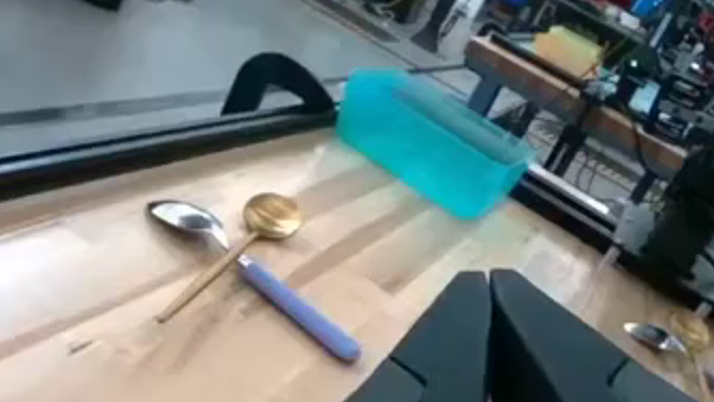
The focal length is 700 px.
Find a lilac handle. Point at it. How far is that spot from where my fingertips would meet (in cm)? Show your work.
Where the fingertips would meet: at (494, 304), depth ≈ 11.0 cm
Lilac handle: at (266, 283), depth ≈ 40.7 cm
Forward = object depth - fingertip depth = 40.7 - 11.0 = 29.7 cm
Right of the fingertips ≈ -10.6 cm
Down from the fingertips ≈ 4.0 cm
Straight-line distance = √(forward² + right² + down²) = √(29.7² + (-10.6)² + 4.0²) = 31.8 cm
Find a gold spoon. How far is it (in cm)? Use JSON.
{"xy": [270, 212], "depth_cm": 47.4}
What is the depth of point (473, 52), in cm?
184.7
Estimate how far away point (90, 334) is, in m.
0.319
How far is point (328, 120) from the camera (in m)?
0.699
